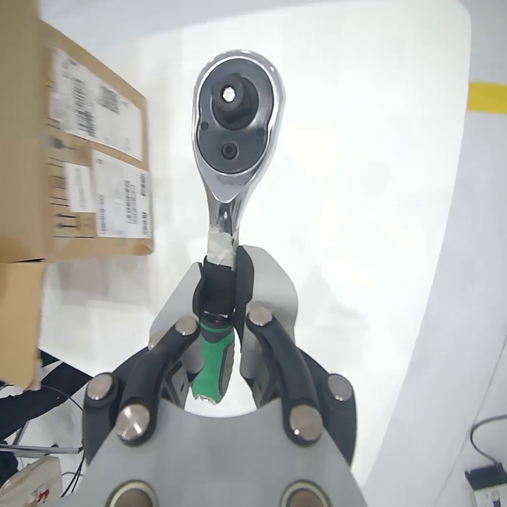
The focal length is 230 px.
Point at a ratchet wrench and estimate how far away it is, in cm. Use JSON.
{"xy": [238, 104], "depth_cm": 7.9}
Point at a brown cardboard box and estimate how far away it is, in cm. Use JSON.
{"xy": [39, 138], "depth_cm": 20.5}
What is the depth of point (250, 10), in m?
0.274
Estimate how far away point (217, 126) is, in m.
0.087
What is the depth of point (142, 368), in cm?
6.9
